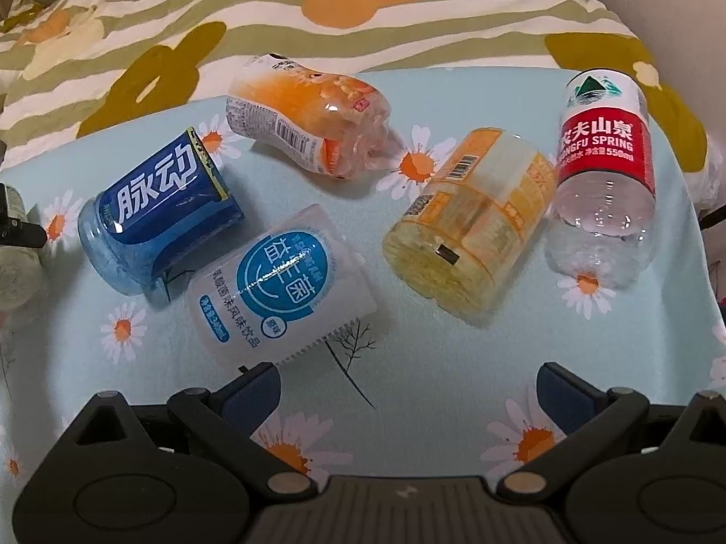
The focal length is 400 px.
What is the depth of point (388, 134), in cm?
25.1
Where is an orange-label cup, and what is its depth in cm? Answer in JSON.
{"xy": [307, 118], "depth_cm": 19.0}
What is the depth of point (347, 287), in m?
0.164
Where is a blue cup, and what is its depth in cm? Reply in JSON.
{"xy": [157, 215], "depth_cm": 17.0}
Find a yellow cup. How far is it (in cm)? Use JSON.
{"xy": [469, 237], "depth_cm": 16.6}
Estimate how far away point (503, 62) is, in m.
0.387
